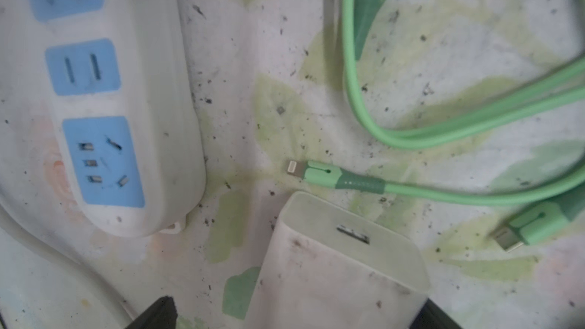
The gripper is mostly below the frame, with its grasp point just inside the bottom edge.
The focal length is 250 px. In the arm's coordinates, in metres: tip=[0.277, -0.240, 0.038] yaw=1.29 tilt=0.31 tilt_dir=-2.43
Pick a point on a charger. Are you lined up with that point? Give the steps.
Charger: at (331, 291)
Where the gripper would land: (295, 312)
Offset right in the image ≈ 0.014 m
Offset up in the image ≈ 0.016 m
Image right, in the arm's axes = (cos(yaw), sin(yaw)) = (cos(1.29), sin(1.29)) = (0.277, 0.961)
Image up, in the arm's axes = (-sin(yaw), cos(yaw)) = (-0.961, 0.277)
Move = offset right · image right + offset up · image up = 0.014 · (0.277, 0.961) + 0.016 · (-0.961, 0.277) = (-0.011, 0.018) m
New position = tip + move = (0.277, -0.240) + (-0.011, 0.018) = (0.266, -0.222) m
Distance to move = √((-0.011)² + 0.018²) = 0.021 m
Lined up (within 0.02 m)? 0.021 ≥ 0.02, so no
